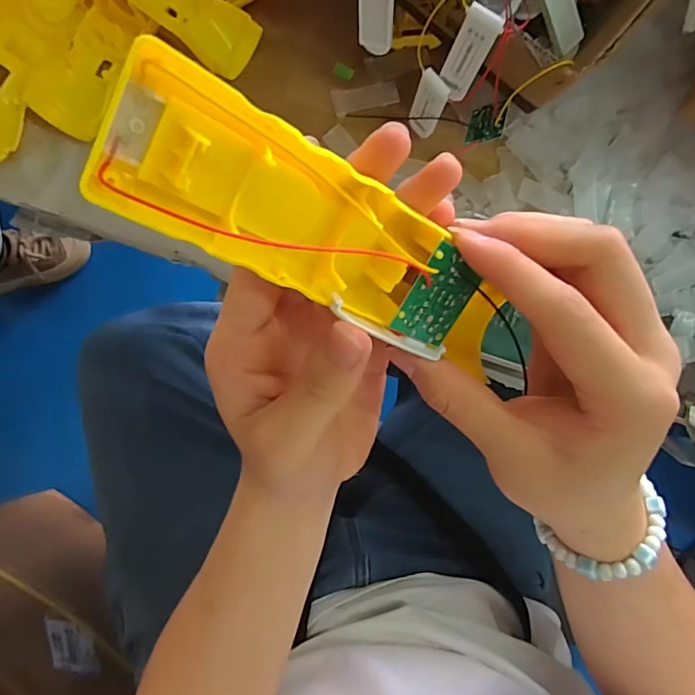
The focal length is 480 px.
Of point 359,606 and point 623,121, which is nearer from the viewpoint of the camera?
point 623,121

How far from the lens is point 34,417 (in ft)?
3.938

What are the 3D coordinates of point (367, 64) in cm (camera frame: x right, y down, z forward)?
(1.6, -20.9, 35.6)

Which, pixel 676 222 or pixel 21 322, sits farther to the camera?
pixel 21 322

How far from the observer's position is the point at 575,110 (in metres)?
0.337

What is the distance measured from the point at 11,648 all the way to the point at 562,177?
0.757m

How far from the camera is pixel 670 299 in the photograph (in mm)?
356

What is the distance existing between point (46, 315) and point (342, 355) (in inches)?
49.10

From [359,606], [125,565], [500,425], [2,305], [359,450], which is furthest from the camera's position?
[2,305]

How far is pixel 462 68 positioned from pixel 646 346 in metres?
0.209

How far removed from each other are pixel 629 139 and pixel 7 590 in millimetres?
860

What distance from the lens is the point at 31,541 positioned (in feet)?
2.802

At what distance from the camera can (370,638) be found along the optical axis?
0.356 m

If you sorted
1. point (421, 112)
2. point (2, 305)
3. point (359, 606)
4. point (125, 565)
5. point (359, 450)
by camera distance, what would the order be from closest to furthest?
point (359, 450) < point (421, 112) < point (359, 606) < point (125, 565) < point (2, 305)

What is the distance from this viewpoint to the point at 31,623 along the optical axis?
2.043 feet

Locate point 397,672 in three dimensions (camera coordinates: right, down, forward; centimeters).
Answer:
(3.3, 21.3, 31.4)

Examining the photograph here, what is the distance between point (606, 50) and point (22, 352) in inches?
50.77

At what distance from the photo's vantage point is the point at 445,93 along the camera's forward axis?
29.7 centimetres

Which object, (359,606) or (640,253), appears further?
(359,606)

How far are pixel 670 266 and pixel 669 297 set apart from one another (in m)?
0.024

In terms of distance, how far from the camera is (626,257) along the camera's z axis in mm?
154

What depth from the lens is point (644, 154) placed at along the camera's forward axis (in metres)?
0.337

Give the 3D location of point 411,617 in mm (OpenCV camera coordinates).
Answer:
(51, 212, 376)
